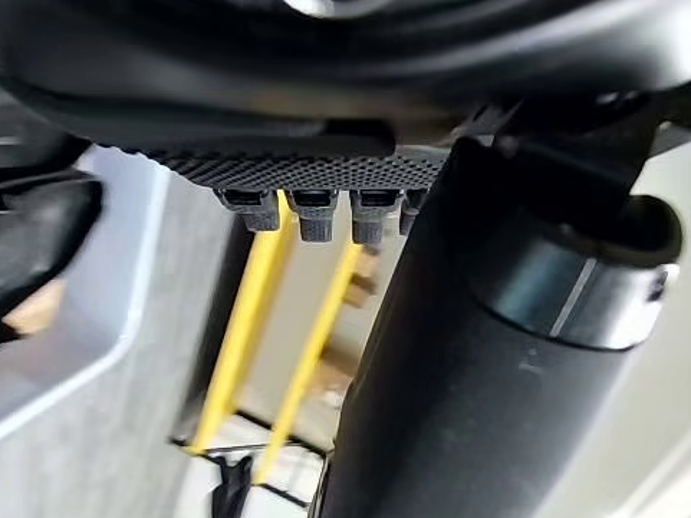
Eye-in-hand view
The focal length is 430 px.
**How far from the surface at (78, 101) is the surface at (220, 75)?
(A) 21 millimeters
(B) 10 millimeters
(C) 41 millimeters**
(A)

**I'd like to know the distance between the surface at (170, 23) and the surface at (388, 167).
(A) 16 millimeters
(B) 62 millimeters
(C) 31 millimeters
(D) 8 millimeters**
(B)

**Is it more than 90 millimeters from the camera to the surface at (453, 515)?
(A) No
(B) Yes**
(A)

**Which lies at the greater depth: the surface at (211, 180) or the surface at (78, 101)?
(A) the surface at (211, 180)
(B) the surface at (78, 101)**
(A)

